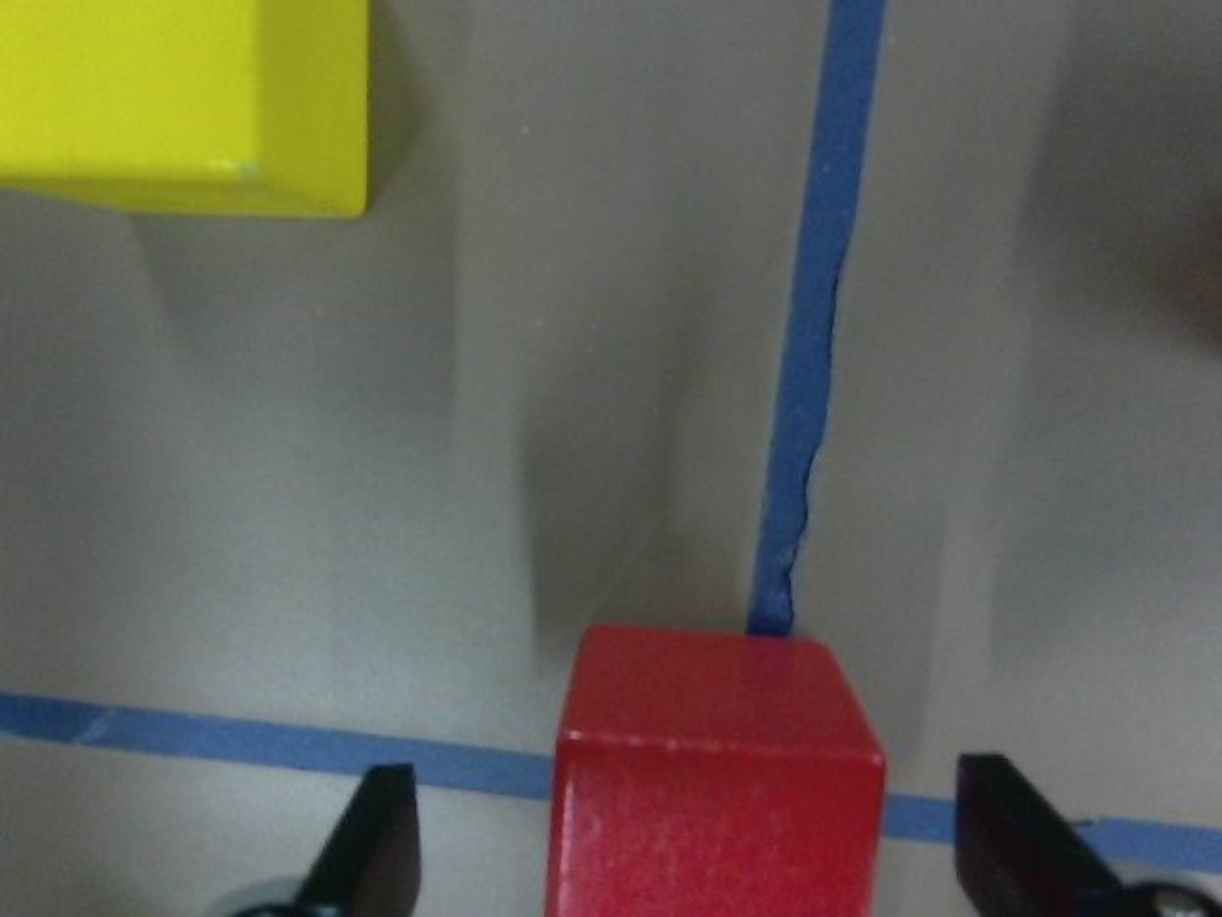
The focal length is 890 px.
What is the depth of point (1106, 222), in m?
0.16
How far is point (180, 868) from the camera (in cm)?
19.1
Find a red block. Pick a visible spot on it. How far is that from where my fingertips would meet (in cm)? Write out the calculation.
Where the fingertips would meet: pixel (680, 778), depth: about 16.0 cm
Red block: pixel (715, 776), depth: about 13.1 cm
Ahead = object depth - fingertip depth = 13.1 - 16.0 = -2.9 cm
Right of the fingertips: about 0.3 cm
Down from the fingertips: about -1.1 cm
Distance = sqrt(ahead^2 + right^2 + down^2) = sqrt((-2.9)^2 + 0.3^2 + (-1.1)^2) = 3.1 cm
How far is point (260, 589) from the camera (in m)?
0.18
